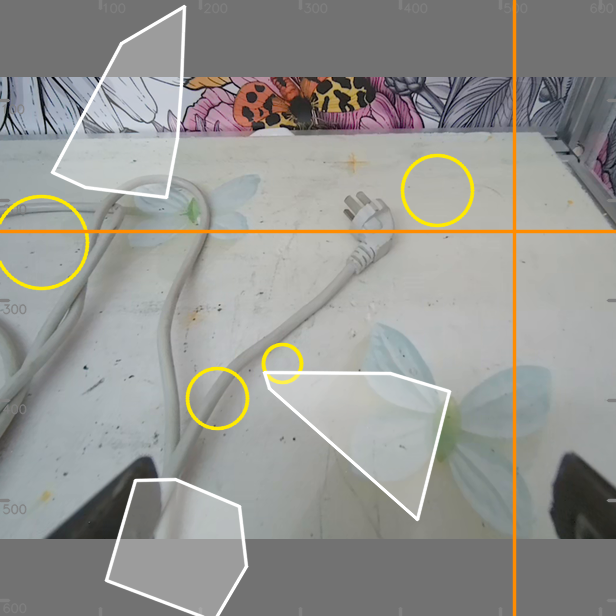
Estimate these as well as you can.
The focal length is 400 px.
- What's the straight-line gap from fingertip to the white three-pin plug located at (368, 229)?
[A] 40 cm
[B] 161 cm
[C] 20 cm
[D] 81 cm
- [C] 20 cm
